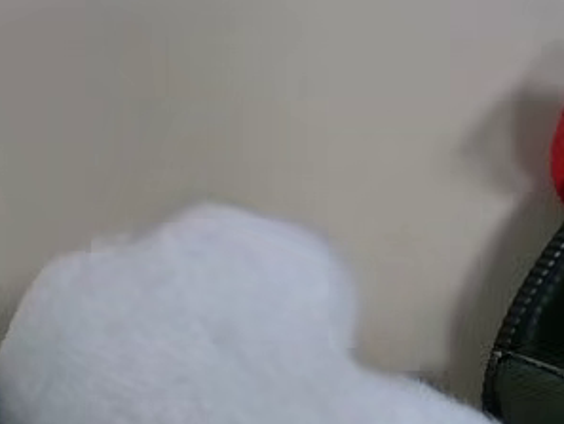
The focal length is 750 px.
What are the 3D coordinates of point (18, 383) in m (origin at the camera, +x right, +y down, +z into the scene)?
(-0.028, 0.018, 0.076)

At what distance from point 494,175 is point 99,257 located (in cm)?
7.5

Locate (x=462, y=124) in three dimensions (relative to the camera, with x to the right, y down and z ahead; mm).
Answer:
(31, -15, 137)

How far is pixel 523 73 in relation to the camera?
142mm

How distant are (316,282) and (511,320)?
4.1cm

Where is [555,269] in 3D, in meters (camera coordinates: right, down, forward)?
(0.041, 0.009, 0.116)

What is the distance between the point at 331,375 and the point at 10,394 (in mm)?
34

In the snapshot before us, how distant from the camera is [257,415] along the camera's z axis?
0.07 metres

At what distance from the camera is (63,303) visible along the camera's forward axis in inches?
3.13

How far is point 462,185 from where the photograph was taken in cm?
13.2

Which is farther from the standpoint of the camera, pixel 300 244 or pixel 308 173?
pixel 308 173

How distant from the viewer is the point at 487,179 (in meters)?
0.13

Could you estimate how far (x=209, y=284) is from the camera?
3.29 inches

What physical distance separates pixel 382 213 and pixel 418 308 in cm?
1.7

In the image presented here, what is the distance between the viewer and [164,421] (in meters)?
0.07

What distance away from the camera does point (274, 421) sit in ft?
0.24

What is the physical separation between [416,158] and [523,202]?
0.063 ft

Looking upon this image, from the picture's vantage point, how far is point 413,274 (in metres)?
0.12

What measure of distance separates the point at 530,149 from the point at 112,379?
90 mm
